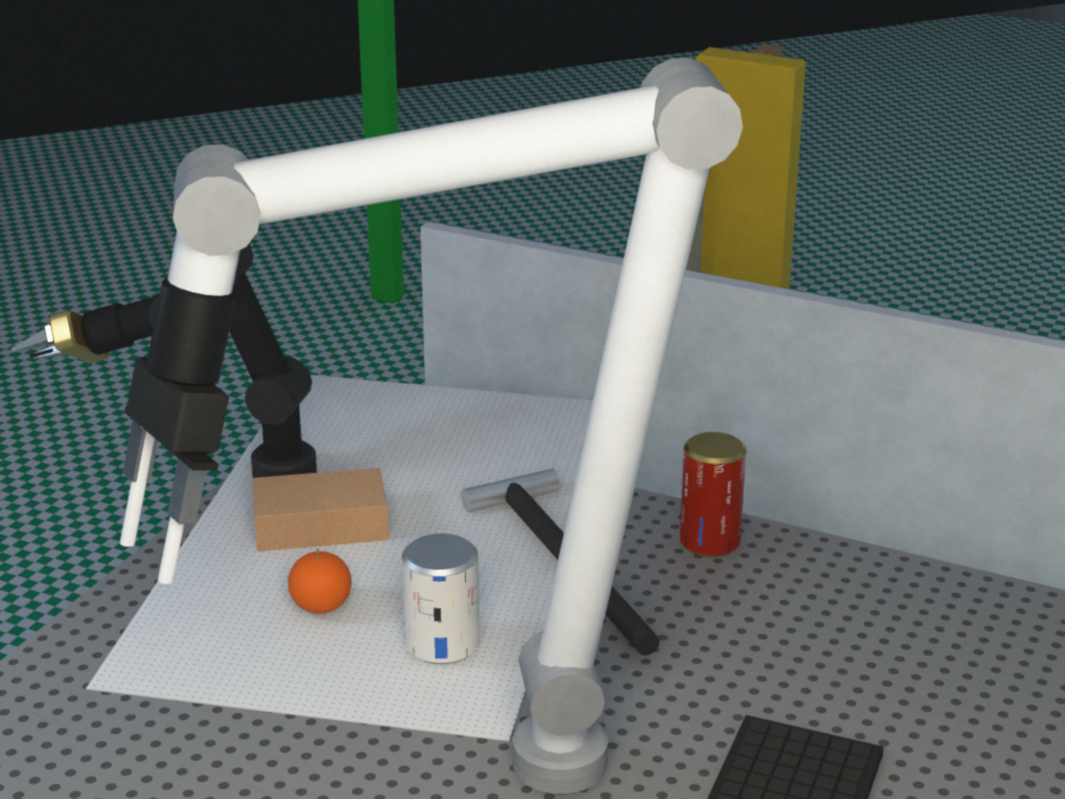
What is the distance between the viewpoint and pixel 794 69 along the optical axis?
3.105 meters

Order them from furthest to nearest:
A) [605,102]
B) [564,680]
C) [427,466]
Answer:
[427,466] → [564,680] → [605,102]

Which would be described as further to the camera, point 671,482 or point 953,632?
point 671,482

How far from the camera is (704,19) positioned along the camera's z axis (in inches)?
223.57

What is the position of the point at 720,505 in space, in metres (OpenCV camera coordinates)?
(0.198, 0.112, 1.962)

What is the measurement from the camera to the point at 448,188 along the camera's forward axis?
142.2 cm

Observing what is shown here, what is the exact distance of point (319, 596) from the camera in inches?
73.46

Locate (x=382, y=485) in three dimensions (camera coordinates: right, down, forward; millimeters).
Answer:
(-164, 94, 2042)

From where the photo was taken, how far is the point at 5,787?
65.39 inches

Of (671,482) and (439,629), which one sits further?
(671,482)

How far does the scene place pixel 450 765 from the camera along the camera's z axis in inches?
66.44

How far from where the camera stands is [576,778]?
5.386 feet

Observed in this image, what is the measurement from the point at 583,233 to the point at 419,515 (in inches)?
95.79

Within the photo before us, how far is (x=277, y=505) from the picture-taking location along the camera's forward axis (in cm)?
200.3

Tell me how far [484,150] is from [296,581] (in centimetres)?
63.3

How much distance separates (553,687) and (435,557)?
0.241 meters

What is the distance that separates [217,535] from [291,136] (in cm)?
313.9

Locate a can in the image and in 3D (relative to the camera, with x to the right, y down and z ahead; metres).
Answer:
(441,598), at (-0.087, 0.191, 1.781)
